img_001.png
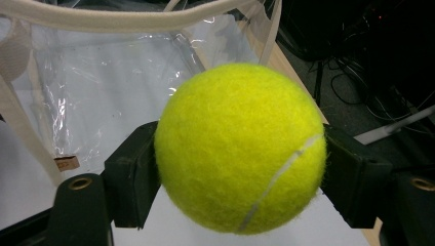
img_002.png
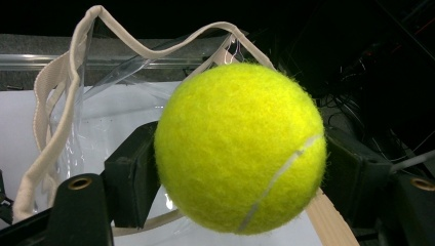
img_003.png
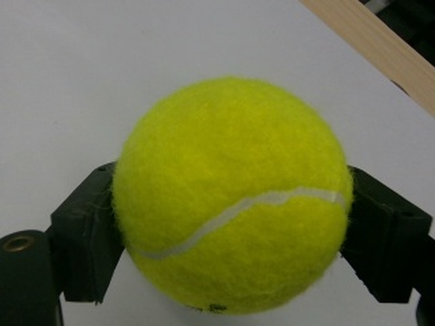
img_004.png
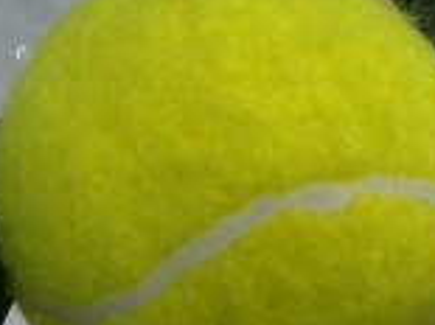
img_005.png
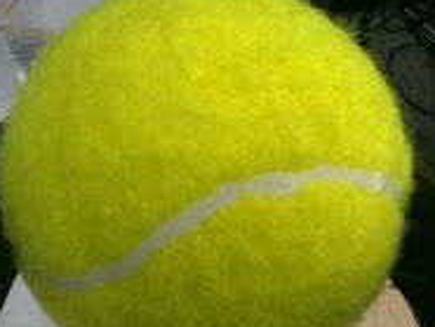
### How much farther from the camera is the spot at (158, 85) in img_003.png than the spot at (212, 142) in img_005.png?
14.5 centimetres.

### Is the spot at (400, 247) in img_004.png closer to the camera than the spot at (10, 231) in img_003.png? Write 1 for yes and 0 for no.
1

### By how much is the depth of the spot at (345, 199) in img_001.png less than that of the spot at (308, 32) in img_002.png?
132.2 centimetres.

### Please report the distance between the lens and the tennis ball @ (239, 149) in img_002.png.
About 6.5 centimetres.

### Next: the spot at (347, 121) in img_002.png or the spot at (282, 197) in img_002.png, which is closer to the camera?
The spot at (282, 197) in img_002.png.

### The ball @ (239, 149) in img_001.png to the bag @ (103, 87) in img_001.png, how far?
About 31.1 centimetres.

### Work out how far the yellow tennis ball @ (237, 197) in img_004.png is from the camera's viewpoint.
About 6.3 centimetres.

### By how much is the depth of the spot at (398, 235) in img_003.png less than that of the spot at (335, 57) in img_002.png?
127.0 centimetres.

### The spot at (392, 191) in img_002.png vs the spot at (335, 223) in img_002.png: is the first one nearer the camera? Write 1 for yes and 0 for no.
1

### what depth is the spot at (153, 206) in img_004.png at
About 6.4 centimetres.

